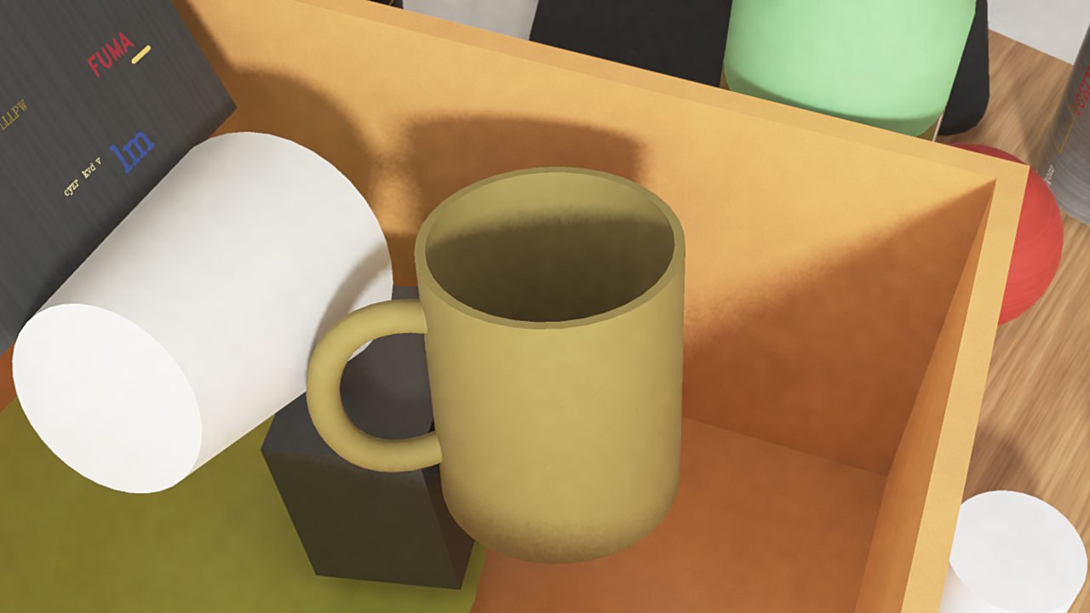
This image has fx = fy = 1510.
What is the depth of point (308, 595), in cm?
54.3
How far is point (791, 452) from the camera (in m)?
0.59
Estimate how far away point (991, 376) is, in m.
0.62
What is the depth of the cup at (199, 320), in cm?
44.2
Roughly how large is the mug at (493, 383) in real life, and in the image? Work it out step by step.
Actual size ≈ 11.4 cm
Opposite edges: (490, 548), (499, 174)
Size in pixels = √((499 − 490)² + (548 − 174)²) = 374 px
